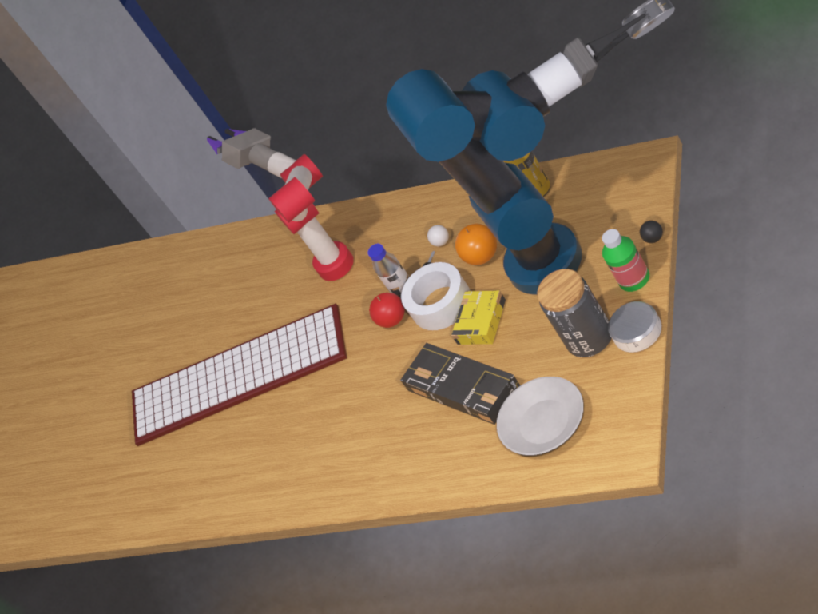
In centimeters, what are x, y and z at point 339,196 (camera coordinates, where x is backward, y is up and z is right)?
(-483.4, 27.8, -17.4)

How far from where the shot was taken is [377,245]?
3417 millimetres

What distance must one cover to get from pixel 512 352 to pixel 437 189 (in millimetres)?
453

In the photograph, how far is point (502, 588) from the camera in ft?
12.885

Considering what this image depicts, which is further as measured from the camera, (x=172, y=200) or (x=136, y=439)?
(x=172, y=200)

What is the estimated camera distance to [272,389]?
11.459 ft

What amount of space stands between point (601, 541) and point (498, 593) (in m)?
0.237

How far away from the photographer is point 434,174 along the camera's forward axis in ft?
15.532

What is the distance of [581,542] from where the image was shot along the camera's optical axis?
12.837ft

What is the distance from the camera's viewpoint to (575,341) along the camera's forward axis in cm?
319.2

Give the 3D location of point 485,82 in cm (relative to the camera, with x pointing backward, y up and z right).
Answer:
(-313.0, 36.5, 12.4)

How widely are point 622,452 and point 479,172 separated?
0.512 metres

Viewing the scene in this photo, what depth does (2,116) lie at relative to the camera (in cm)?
565.7

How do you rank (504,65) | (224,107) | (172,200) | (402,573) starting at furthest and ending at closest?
(224,107) → (504,65) → (172,200) → (402,573)

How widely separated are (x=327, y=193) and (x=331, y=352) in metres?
1.442

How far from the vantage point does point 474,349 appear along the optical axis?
3347 millimetres

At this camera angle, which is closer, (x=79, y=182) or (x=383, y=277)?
(x=383, y=277)
